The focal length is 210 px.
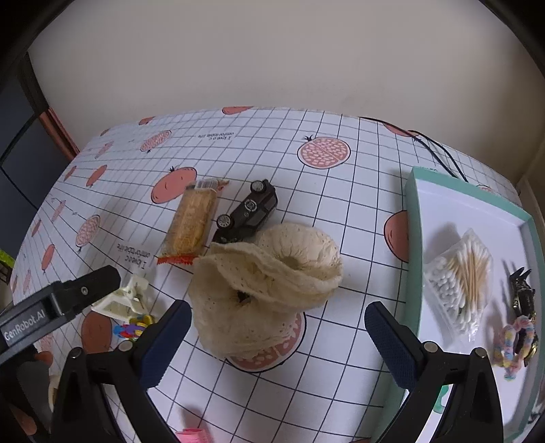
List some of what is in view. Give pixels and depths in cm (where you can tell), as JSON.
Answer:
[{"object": "crumpled cream lace cloth", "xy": [269, 273]}, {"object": "wrapped biscuit bar", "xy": [191, 223], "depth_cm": 17.9}, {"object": "teal-rimmed white tray", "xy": [414, 218], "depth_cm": 15.8}, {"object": "pastel scrunchie", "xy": [511, 344]}, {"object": "black toy car", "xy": [249, 213], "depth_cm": 17.1}, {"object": "black cable", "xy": [439, 160]}]

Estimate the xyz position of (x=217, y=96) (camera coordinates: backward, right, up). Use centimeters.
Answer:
(-39.7, -14.0, 34.0)

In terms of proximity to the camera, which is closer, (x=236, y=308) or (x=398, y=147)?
(x=236, y=308)

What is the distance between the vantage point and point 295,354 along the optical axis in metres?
0.139

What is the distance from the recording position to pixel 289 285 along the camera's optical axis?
12.2 cm

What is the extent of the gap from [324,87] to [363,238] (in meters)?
0.318

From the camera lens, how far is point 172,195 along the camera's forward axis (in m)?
0.237

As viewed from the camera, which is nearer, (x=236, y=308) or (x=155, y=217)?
(x=236, y=308)

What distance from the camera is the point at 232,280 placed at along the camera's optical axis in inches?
5.12

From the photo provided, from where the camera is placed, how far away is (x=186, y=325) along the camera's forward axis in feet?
0.306

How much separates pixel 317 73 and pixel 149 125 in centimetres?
39.5

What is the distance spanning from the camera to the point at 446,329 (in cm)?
12.1

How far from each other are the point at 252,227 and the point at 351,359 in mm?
132

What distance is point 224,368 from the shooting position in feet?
0.451

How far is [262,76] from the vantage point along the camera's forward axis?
0.328m

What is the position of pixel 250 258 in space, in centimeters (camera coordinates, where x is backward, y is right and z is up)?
(-12.8, -1.6, -1.1)

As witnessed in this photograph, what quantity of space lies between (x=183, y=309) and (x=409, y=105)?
43.9 centimetres

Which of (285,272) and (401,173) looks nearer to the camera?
(285,272)
